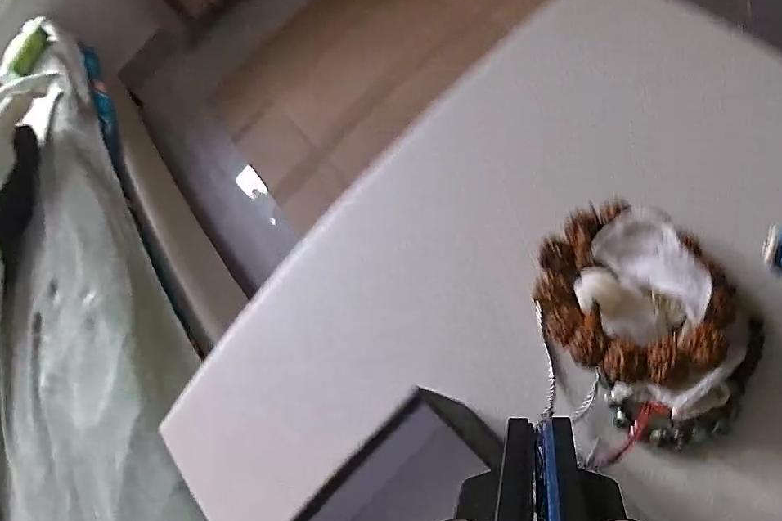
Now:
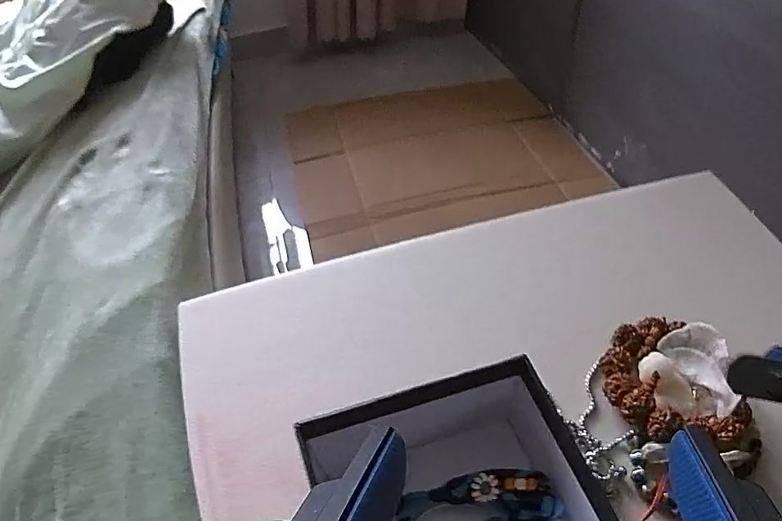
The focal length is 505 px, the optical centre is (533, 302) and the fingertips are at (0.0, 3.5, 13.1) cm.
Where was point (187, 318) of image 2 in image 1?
[171, 437]
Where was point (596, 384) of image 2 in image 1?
[544, 323]
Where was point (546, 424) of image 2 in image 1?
[468, 444]
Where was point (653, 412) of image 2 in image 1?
[605, 355]
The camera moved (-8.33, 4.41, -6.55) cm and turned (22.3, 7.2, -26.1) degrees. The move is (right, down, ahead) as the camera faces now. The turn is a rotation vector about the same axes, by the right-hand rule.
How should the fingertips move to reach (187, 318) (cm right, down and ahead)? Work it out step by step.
Match in image 1: (171, 437)
Lens distortion: too large to triangulate
Depth ≈ 25.5 cm
Right of the camera ≈ -21.1 cm
Down from the camera ≈ 1.0 cm
From the fingertips = (right, down, depth) - fingertips = (-21.1, 1.0, 25.5) - (0.0, 3.5, 13.1) = (-21.1, -2.5, 12.4) cm
If I closed now, would that point be between the fingertips? no
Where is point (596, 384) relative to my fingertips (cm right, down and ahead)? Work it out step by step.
Match in image 1: (544, 323)
Lens distortion: small
With the camera's turn undone = (544, 323) rotated by (-22.3, -7.2, 26.1) degrees = (420, 515)
Parallax in x = 420 - 596 = -176 px
Pixels from centre = 420 - 533 = -113 px
Depth = (focal length · move right - pixels from centre · move ahead) / parallax = (505 · (-8.33) - (-113) · (-6.55)) / (-176) = (-4206.65 - 740.15) / (-176) = -4946.8 / (-176) = 28.1 cm
Right of the camera = (x - centre x) · depth / focal length = (596 - 533) · 28.1 / 505 = 3.5 cm
Down from the camera = (y - centre y) · depth / focal length = (384 - 302) · 28.1 / 505 = 4.6 cm
From the fingertips = (right, down, depth) - fingertips = (3.5, 4.6, 28.1) - (0.0, 3.5, 13.1) = (3.5, 1.1, 15.0) cm
If I closed now, would that point be between the fingertips? no
